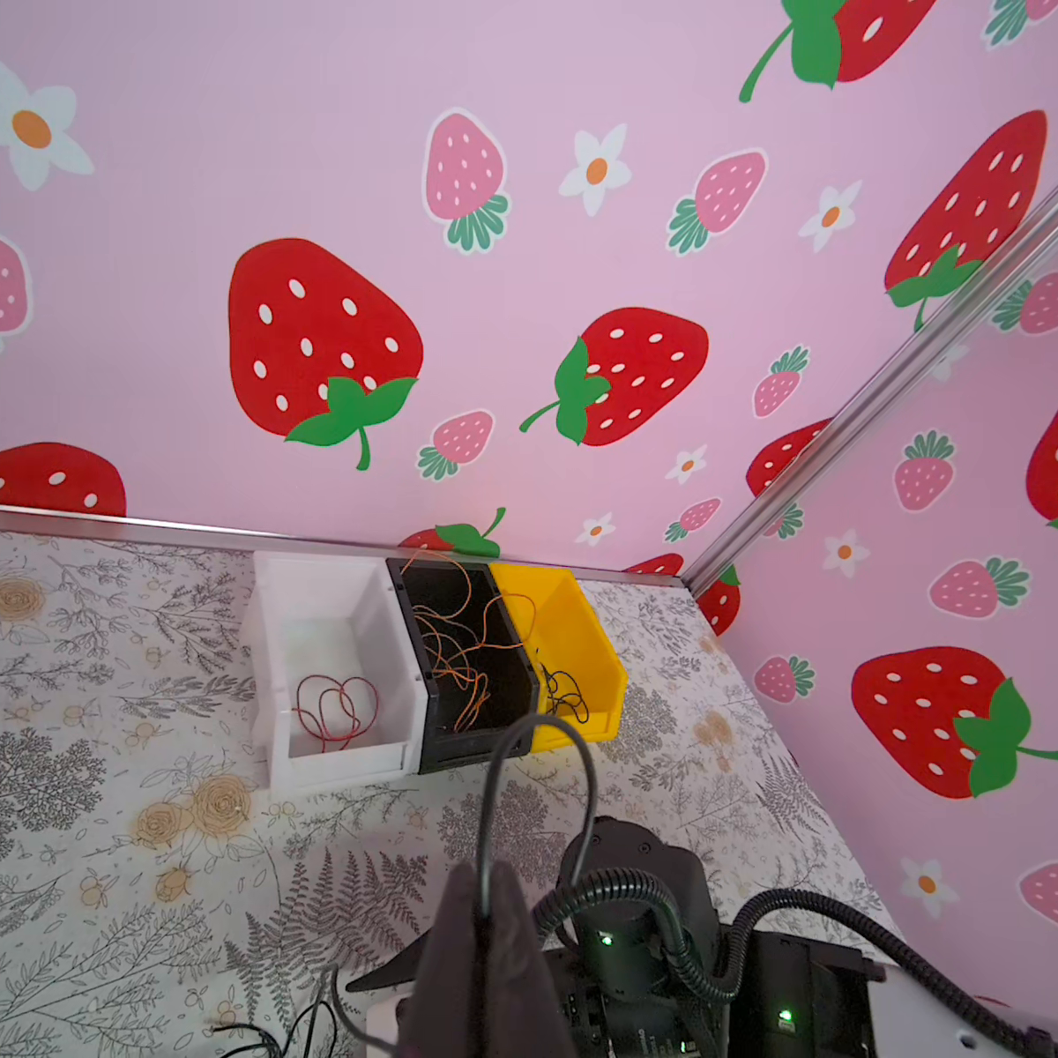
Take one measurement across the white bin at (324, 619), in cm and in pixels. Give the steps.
Physical size ≈ 18.5 cm
Opposite edges: (328, 555), (346, 786)
Size in the image = √((346 − 328)² + (786 − 555)²) = 232 px
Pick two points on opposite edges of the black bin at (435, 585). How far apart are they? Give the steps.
Physical size ≈ 18.3 cm
Opposite edges: (452, 563), (483, 760)
Size in the image = √((483 − 452)² + (760 − 563)²) = 199 px
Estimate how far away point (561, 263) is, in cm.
53.5
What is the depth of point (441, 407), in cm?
60.6
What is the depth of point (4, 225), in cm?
38.4
